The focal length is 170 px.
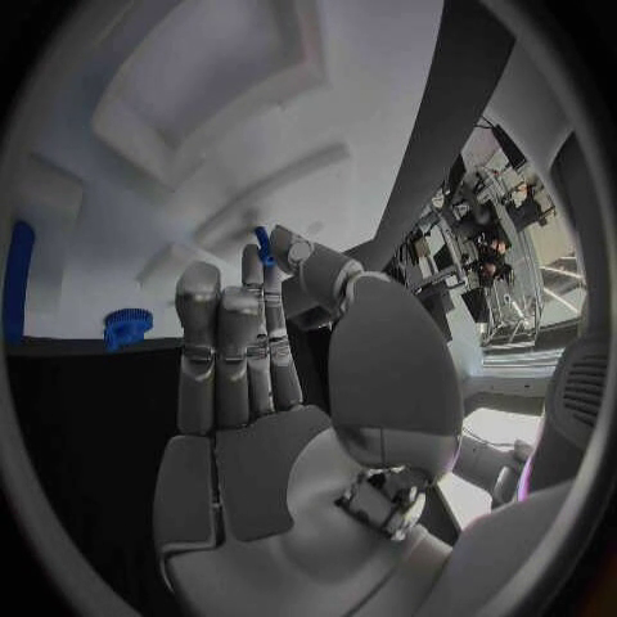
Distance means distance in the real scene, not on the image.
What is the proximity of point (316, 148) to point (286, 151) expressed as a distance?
0.018m

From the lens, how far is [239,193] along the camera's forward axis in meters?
0.090

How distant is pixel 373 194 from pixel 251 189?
10.9cm

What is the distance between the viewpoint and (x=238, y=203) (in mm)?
95

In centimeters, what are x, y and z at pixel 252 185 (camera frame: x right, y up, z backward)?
(-3.0, 5.7, -8.9)

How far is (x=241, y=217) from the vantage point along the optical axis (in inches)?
4.16

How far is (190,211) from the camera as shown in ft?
0.278

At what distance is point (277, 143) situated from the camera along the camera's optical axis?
0.070 metres

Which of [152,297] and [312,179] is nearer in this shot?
[312,179]

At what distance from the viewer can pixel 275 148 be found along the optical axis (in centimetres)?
7.3

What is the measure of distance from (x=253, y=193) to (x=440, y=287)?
1.480 m

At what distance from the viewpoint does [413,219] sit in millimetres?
214

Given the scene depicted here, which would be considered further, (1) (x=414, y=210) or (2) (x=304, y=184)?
(1) (x=414, y=210)

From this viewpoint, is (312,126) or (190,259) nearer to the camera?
(312,126)

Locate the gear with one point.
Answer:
(127, 325)

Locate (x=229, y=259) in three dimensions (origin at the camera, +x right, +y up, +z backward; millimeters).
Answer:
(-67, 35, -143)

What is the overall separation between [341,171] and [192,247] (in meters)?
0.116

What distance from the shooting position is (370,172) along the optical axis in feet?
0.360
